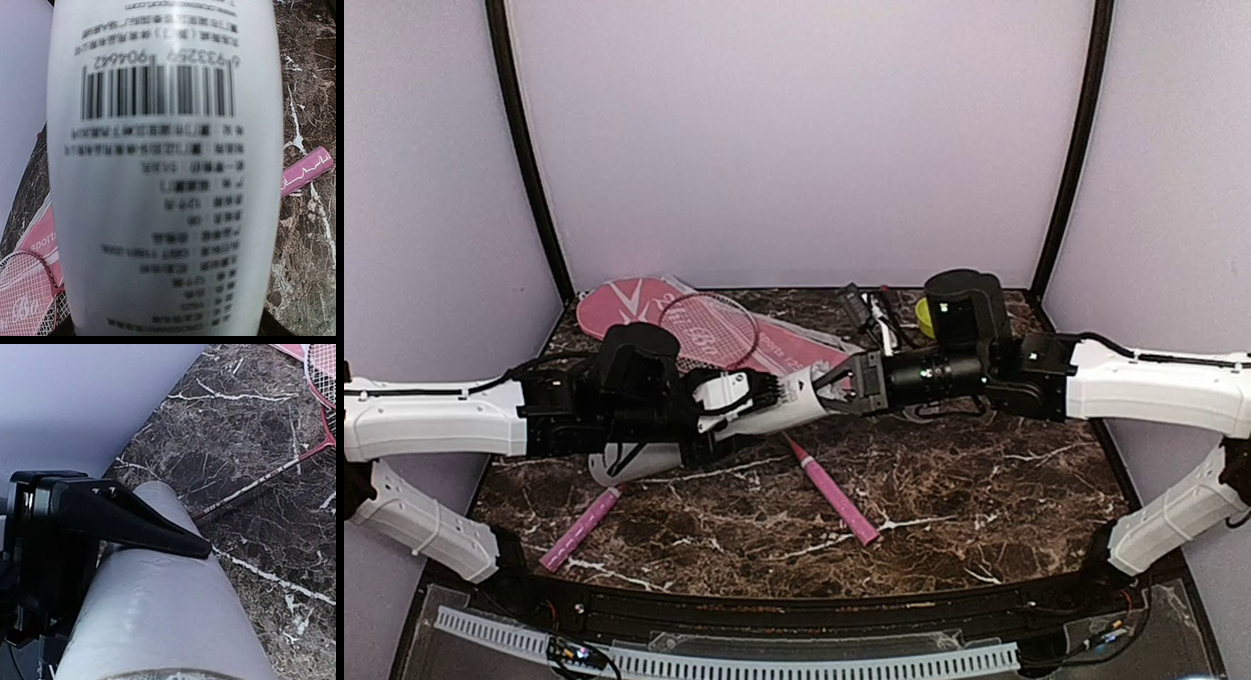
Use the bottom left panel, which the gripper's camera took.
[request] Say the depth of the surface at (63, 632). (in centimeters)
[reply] ~16.6 centimeters
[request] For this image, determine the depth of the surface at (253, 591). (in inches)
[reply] ~13.9 inches
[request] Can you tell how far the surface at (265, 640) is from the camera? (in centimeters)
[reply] ~31.9 centimeters
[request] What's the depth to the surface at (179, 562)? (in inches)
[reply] ~5.8 inches
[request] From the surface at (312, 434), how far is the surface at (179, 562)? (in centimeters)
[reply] ~32.7 centimeters
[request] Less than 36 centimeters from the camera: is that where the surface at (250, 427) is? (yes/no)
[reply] no
